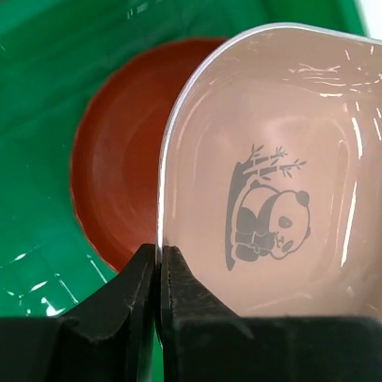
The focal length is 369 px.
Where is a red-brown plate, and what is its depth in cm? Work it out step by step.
Pixel: (117, 183)
Endpoints: (94, 247), (165, 44)
Size in the image = √((165 - 94)² + (247 - 44)²) = 215 px
Real size ≈ 13.3 cm
Depth = focal length × real size / size in the image = 369 × 13.3 / 215 = 22.8 cm
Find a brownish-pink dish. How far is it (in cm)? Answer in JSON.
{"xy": [303, 169], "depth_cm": 19.5}
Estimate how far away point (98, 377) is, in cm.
5.2
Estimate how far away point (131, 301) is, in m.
0.09
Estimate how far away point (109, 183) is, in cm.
24.0
